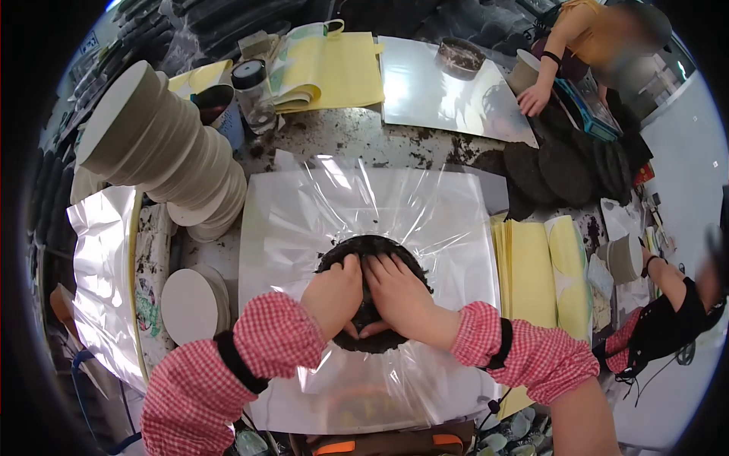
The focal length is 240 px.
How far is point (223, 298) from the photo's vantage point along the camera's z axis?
357mm

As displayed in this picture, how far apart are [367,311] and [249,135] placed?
49.9 centimetres

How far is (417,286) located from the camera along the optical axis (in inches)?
13.17

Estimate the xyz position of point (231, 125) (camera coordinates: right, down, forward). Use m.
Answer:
(-0.325, -0.243, 0.388)

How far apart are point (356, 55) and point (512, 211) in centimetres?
66.4

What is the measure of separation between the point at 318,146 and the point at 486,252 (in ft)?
1.432

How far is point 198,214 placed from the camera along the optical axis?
1.026ft

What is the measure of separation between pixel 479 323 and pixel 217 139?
484 mm

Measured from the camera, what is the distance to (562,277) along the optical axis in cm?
46.7

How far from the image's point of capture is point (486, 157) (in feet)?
1.773

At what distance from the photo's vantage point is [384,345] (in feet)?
1.019

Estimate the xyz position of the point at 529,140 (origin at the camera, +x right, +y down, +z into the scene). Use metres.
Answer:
(0.458, -0.301, 0.574)

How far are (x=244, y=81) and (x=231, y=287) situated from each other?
414 mm

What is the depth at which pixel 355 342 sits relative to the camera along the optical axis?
1.031 feet

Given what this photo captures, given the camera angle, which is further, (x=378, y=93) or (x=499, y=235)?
(x=378, y=93)

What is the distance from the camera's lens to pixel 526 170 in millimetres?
518

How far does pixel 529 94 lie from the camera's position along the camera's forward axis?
1.736 feet

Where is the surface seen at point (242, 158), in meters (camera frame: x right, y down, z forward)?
(-0.331, -0.189, 0.463)

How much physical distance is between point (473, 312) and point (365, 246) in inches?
7.39
